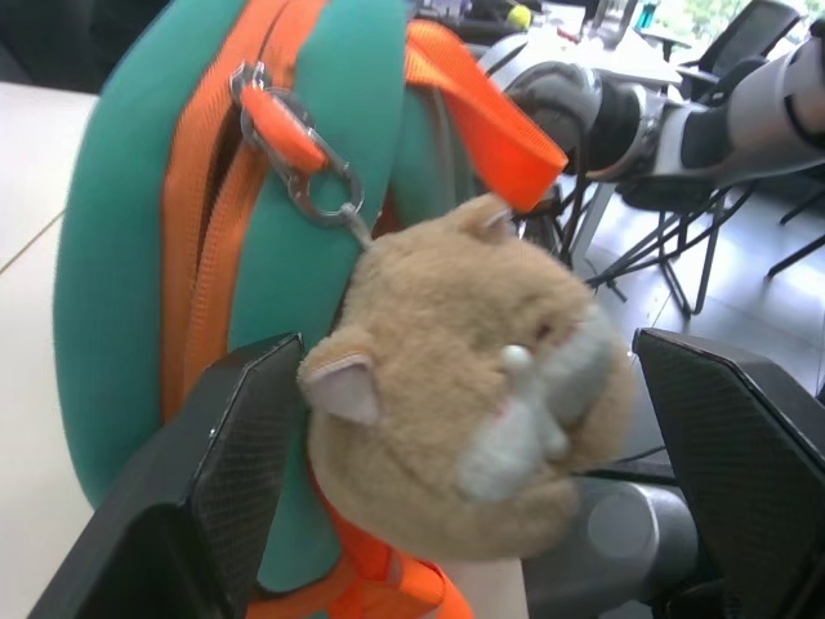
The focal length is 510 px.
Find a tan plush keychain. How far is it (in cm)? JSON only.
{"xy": [468, 383], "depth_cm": 9.7}
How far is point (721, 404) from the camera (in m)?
0.075
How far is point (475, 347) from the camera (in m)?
0.100
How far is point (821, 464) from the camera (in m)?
0.058
